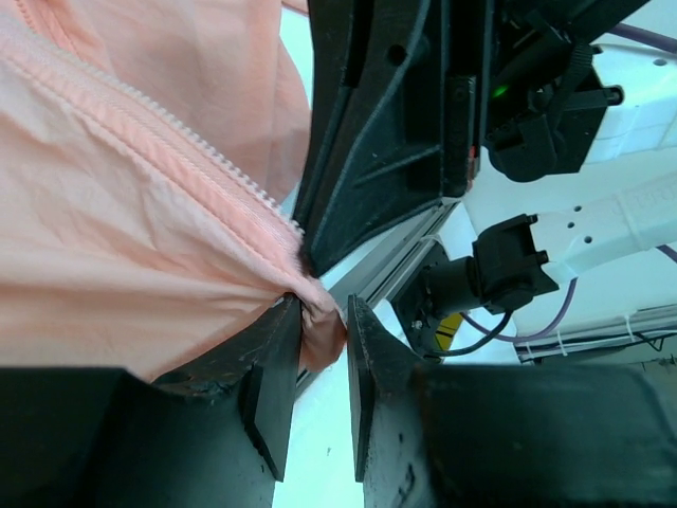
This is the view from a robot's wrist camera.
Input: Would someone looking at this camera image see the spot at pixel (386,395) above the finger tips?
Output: no
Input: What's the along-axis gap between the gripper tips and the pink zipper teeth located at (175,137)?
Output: 1.2 inches
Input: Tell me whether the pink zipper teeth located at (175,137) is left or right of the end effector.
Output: left
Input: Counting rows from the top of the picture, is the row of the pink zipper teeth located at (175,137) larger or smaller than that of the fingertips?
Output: smaller
